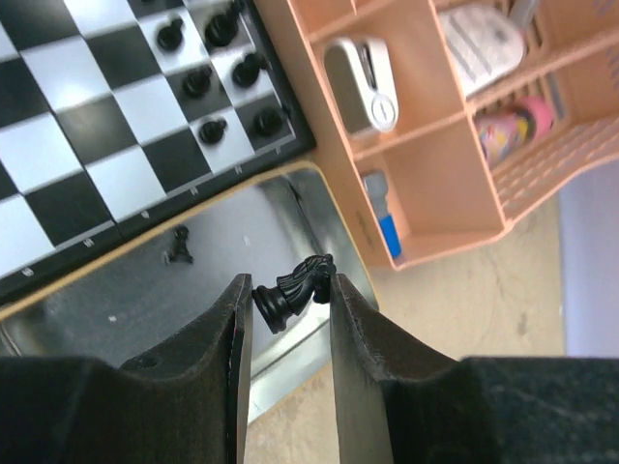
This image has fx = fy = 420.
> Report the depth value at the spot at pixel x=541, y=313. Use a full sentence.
The depth of the spot at pixel x=541, y=313 is 17.4in.
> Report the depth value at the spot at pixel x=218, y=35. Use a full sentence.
The depth of the spot at pixel x=218, y=35 is 10.0in.
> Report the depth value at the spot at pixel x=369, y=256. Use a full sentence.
The depth of the spot at pixel x=369, y=256 is 12.0in.
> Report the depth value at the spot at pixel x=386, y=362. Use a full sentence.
The depth of the spot at pixel x=386, y=362 is 2.8in.
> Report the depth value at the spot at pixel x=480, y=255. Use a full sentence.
The depth of the spot at pixel x=480, y=255 is 15.6in.
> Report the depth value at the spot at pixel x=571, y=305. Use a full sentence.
The depth of the spot at pixel x=571, y=305 is 18.5in.
